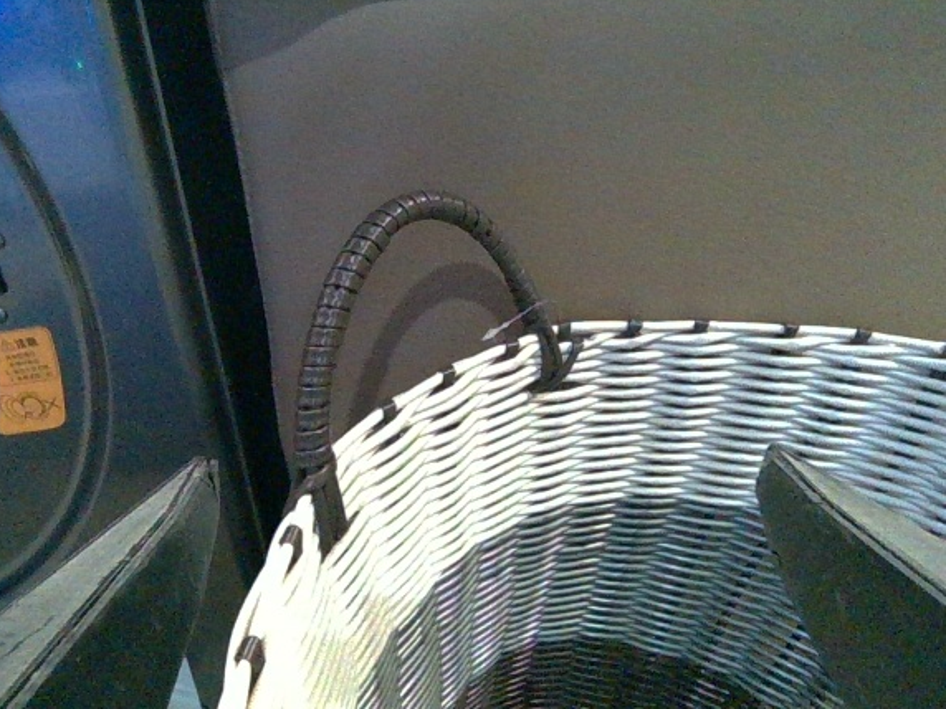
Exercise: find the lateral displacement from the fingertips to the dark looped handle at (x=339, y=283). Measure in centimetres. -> 3.4 cm left
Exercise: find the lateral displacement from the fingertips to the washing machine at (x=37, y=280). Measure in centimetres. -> 17.8 cm left
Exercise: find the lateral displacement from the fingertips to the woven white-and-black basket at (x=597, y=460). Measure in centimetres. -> 8.7 cm right
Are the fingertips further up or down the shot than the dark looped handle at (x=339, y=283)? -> down
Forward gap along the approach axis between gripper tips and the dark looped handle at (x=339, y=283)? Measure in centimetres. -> 11.6 cm
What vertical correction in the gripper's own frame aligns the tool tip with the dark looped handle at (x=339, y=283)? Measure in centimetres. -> 2.7 cm down
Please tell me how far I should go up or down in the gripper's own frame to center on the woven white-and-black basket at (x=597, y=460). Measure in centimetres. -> 16.9 cm down
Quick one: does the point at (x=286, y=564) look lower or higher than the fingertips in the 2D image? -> lower
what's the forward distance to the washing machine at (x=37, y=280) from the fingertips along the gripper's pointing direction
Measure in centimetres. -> 18.5 cm
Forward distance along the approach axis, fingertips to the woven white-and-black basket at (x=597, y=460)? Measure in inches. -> 7.4 in
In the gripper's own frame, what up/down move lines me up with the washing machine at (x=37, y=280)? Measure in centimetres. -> 6.1 cm down
